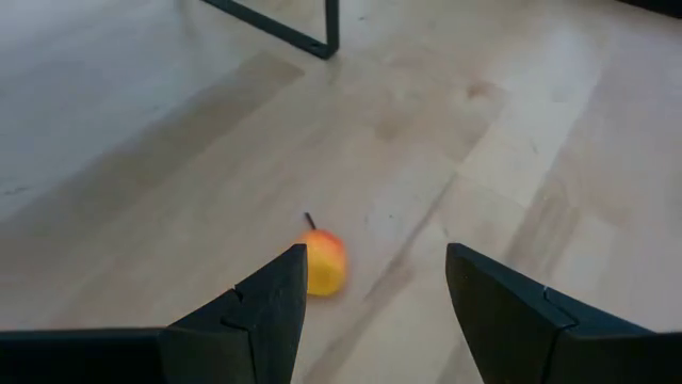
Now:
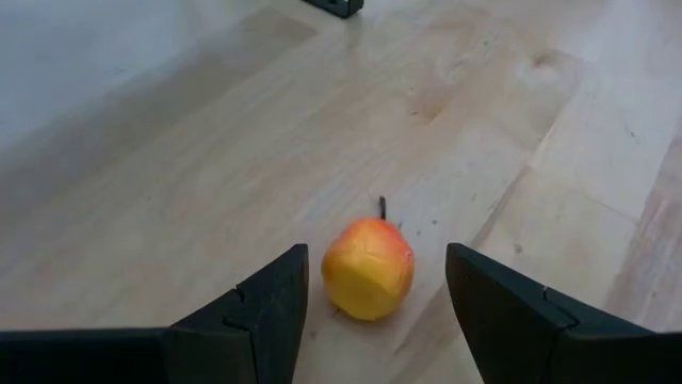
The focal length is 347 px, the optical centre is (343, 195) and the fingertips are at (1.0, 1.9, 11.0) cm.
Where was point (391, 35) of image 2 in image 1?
[361, 72]
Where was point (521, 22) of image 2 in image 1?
[462, 59]
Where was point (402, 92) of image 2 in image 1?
[368, 120]
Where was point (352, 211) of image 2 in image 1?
[333, 211]
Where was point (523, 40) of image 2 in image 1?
[462, 74]
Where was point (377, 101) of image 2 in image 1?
[350, 128]
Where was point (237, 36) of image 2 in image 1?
[240, 78]
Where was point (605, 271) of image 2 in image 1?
[501, 244]
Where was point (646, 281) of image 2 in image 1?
[527, 250]
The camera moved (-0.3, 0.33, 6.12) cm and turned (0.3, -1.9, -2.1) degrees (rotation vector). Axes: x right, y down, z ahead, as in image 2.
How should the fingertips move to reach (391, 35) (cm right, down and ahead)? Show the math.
Same point in image 1: (361, 72)
Lens distortion: small
Corrected for the turn = (361, 72) rotated by (-0.3, 1.9, 2.1) degrees = (377, 75)
Parallax in y = 75 - 35 = 40 px
Pixels from centre = 75 - 195 = -120 px
Depth = (focal length · move down - pixels from centre · move ahead) / parallax = (347 · 0.33 - (-120) · 6.12) / 40 = (114.51 - (-734.4)) / 40 = 848.91 / 40 = 21.2 cm
Right of the camera = (x - centre x) · depth / focal length = (391 - 343) · 21.2 / 347 = 2.9 cm
Down from the camera = (y - centre y) · depth / focal length = (35 - 195) · 21.2 / 347 = -9.8 cm
From the fingertips = (right, down, depth) - fingertips = (2.9, -9.8, 21.2) - (1.0, 1.9, 11.0) = (1.9, -11.7, 10.2) cm
If I closed now, would that point be between the fingertips? no
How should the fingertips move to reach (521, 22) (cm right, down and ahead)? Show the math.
Same point in image 1: (462, 59)
Lens distortion: small
Corrected for the turn = (462, 59) rotated by (-0.3, 1.9, 2.1) degrees = (480, 64)
Parallax in y = 64 - 22 = 42 px
Pixels from centre = 64 - 195 = -131 px
Depth = (focal length · move down - pixels from centre · move ahead) / parallax = (347 · 0.33 - (-131) · 6.12) / 42 = (114.51 - (-801.72)) / 42 = 916.23 / 42 = 21.8 cm
Right of the camera ≈ 11.4 cm
Down from the camera ≈ -11.0 cm
From the fingertips = (right, down, depth) - fingertips = (11.4, -11.0, 21.8) - (1.0, 1.9, 11.0) = (10.4, -12.9, 10.8) cm
If I closed now, would that point be between the fingertips? no
